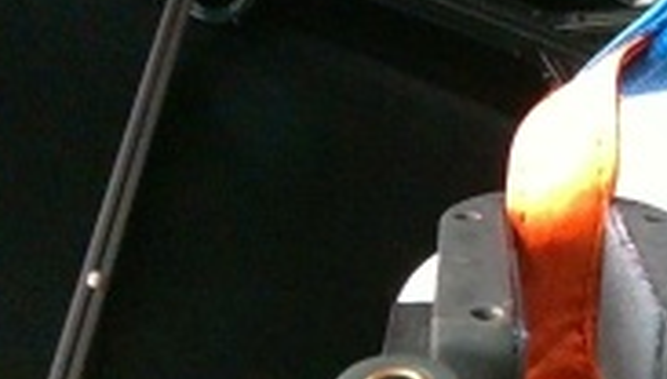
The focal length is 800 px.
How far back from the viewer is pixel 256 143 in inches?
59.34

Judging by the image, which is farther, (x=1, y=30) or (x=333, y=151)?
(x=333, y=151)

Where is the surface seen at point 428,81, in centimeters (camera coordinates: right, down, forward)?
(20.8, -23.1, 170.4)

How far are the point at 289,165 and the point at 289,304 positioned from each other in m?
0.263

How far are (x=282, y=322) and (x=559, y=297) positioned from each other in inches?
51.99

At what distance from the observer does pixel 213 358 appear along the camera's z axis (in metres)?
1.344

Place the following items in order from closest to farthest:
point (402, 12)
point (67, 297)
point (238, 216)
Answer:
point (67, 297), point (238, 216), point (402, 12)

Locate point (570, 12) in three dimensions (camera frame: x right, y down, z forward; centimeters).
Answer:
(54.1, -40.6, 175.7)

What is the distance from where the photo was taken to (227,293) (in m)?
1.391

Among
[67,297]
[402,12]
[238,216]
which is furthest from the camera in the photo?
[402,12]

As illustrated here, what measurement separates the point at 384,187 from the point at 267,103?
273 mm

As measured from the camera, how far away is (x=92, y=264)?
4.284 ft

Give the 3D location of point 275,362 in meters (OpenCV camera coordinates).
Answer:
(-0.093, 0.294, 1.378)

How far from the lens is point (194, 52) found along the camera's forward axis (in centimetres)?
152.0

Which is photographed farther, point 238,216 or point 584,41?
point 584,41

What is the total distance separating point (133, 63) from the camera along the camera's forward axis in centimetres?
146.1

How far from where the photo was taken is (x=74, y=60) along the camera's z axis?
1427 millimetres

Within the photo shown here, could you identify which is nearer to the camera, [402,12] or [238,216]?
[238,216]

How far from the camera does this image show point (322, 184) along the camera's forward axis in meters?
1.531

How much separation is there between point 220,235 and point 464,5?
0.683m

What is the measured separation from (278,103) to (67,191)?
41.0 centimetres

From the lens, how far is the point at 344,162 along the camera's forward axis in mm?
1565

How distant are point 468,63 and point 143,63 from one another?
0.693m
